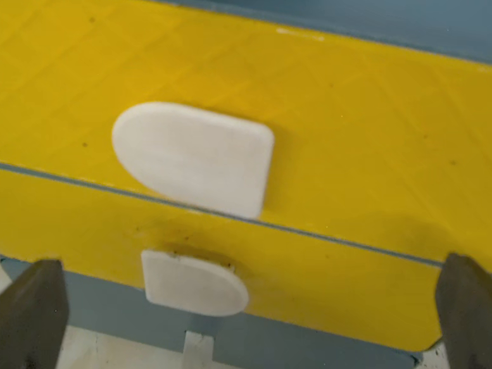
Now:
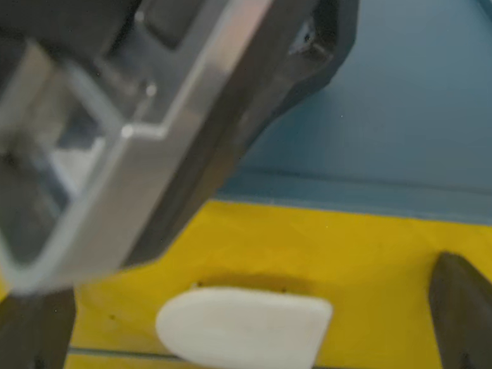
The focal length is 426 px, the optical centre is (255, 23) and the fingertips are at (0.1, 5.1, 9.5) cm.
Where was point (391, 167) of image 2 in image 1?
[361, 6]
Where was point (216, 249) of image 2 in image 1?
[169, 73]
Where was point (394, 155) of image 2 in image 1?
out of view
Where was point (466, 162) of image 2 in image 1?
[441, 11]
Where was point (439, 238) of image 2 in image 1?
[391, 81]
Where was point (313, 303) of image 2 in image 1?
[254, 127]
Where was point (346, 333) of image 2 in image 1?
[303, 189]
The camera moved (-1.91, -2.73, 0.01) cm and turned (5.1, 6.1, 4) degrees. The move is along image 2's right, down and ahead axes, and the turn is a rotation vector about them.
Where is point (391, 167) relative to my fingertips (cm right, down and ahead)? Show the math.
In image 1: (361, 6)
Lens distortion: small, but non-square pixels can throw off triangulation
Estimated depth: about 9.7 cm
Right of the camera: about 3.1 cm
Down from the camera: about 3.1 cm
From the fingertips = (right, down, depth) - fingertips = (3.1, 3.1, 9.7) - (0.1, 5.1, 9.5) = (3.0, -2.0, 0.2) cm
Would the fingertips close on that exact spot? maybe
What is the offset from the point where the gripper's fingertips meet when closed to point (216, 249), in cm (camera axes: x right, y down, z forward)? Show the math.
In image 1: (169, 73)
Lens distortion: small, but non-square pixels can throw off triangulation
Estimated depth: about 9.4 cm
Right of the camera: about -0.9 cm
Down from the camera: about 4.6 cm
From the fingertips = (right, down, depth) - fingertips = (-0.9, 4.6, 9.4) - (0.1, 5.1, 9.5) = (-1.0, -0.5, -0.1) cm
Would the fingertips close on that exact spot? yes
